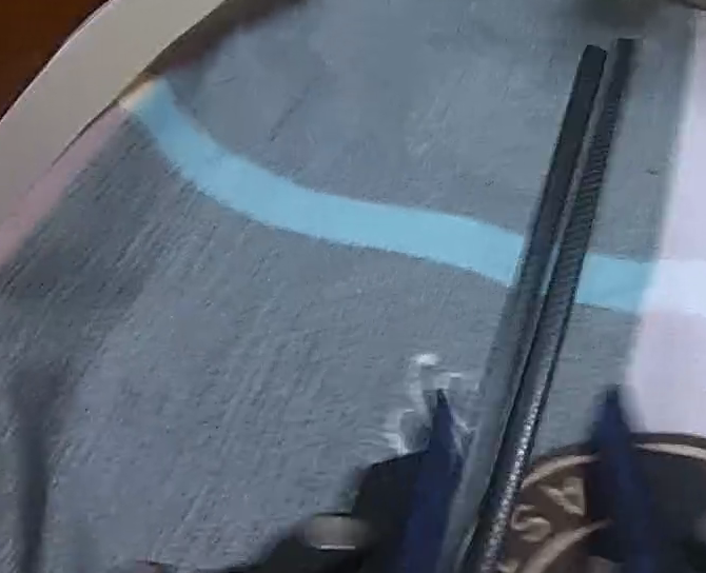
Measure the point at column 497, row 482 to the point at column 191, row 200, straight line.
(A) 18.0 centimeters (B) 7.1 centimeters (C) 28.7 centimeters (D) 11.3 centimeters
D
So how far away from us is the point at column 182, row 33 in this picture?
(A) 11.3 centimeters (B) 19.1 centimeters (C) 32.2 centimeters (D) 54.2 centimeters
B
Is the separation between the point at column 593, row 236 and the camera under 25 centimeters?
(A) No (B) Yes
B
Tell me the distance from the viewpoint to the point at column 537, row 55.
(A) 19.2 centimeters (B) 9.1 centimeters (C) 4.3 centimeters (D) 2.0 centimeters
A
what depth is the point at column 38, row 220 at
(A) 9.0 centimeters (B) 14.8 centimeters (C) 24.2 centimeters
B
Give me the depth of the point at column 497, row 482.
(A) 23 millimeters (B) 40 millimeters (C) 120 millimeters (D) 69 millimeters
C
